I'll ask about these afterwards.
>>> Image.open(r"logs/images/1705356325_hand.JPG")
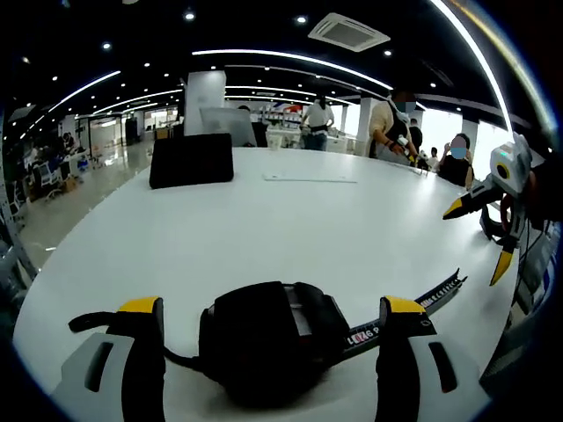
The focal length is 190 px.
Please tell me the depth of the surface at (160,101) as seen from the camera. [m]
4.15 meters.
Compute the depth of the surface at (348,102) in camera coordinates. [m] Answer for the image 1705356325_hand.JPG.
4.98 meters.
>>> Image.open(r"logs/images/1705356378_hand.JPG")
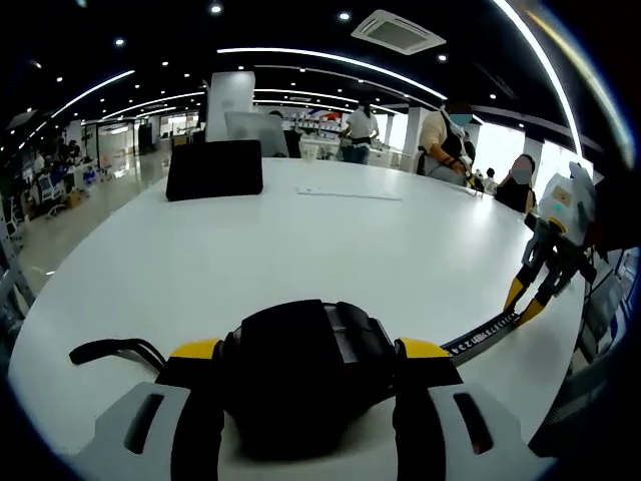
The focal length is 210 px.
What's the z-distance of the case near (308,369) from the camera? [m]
0.07 meters.
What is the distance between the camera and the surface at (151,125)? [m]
3.65 meters.
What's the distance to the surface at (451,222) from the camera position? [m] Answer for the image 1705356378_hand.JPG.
0.47 meters.
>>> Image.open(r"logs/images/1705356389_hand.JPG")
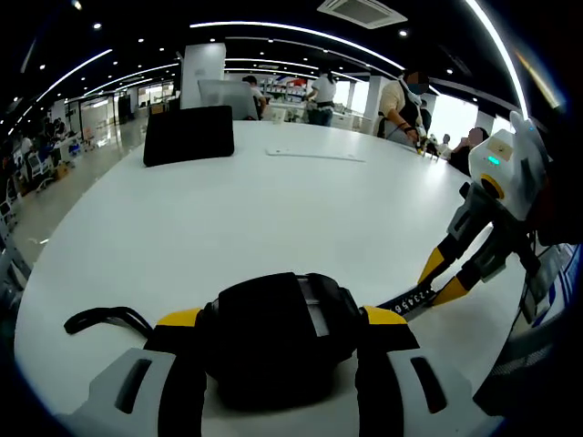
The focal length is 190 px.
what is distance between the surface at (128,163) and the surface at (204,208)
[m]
0.37 meters.
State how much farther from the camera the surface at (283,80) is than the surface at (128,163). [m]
4.52 meters.
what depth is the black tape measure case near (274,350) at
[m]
0.06 meters.
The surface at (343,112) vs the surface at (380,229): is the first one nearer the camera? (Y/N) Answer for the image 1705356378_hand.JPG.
N.
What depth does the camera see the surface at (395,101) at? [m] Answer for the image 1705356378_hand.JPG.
4.85 meters.
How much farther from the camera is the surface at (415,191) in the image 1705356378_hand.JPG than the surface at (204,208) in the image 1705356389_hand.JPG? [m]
0.46 meters.
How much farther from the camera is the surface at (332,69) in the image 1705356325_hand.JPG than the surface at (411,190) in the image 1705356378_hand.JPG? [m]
2.73 meters.
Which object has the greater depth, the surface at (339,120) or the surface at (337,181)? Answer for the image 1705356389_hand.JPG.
The surface at (339,120).
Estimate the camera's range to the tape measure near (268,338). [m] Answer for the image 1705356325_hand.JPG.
0.06 meters.
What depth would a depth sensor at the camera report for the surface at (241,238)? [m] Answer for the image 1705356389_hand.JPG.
0.22 meters.
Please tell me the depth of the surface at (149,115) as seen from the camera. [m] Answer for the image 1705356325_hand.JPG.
4.13 meters.
